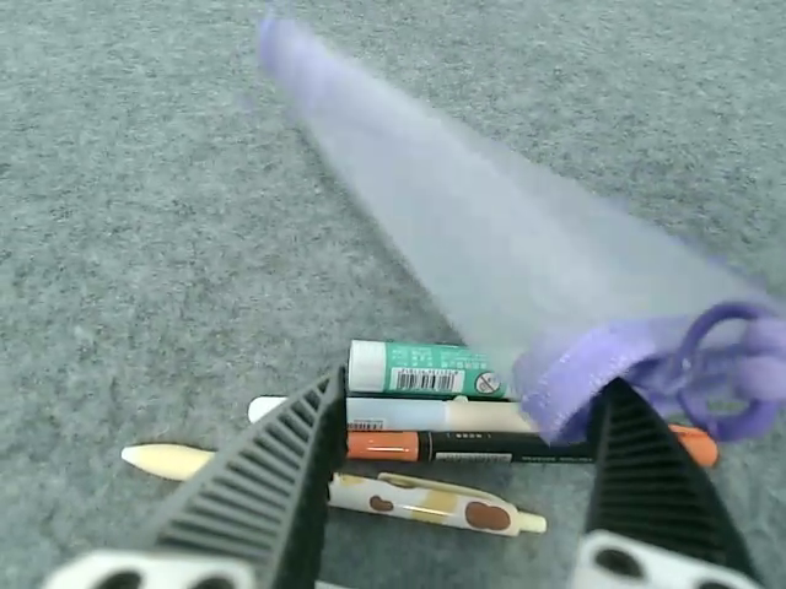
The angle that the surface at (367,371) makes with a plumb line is 46°.
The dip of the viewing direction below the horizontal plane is 52°.
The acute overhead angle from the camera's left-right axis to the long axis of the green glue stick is 1°.
